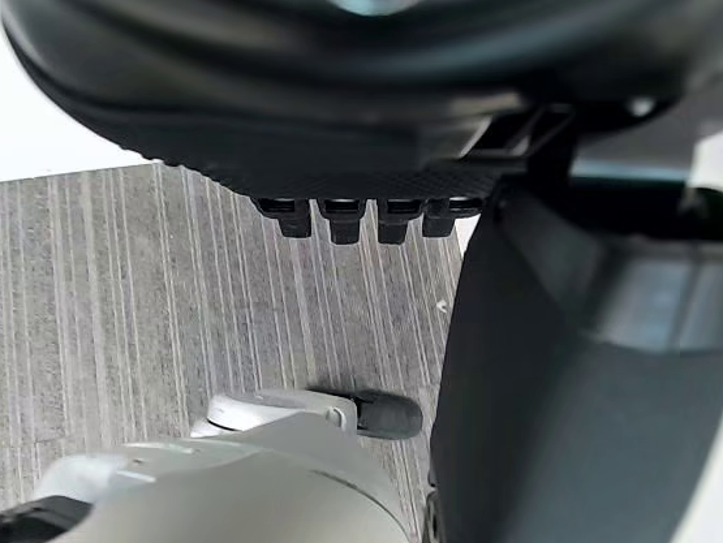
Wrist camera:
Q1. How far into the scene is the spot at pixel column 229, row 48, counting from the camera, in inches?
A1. 1.8 inches

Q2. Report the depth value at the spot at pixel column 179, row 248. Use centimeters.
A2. 65.0 centimeters

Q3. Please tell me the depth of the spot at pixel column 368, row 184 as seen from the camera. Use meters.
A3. 0.079 meters

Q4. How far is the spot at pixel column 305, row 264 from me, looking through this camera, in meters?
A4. 0.657 meters

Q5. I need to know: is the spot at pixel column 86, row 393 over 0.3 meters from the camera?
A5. Yep

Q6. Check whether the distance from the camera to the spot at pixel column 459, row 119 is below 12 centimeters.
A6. Yep

